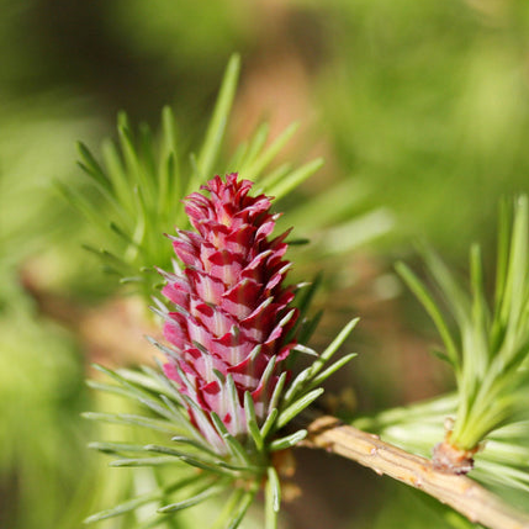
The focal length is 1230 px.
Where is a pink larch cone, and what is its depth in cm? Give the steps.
Position in the image: (227, 308)
Edges: (225, 450), (232, 173)
Apparent size = sqrt((232 - 225)**2 + (450 - 173)**2) = 277 px
Physical size ~ 2.3 cm
Depth = focal length * physical size / apparent size = 1230 * 2.3 / 277 = 10.2 cm
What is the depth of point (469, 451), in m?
0.11
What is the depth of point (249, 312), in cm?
10.3
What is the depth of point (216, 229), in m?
0.10
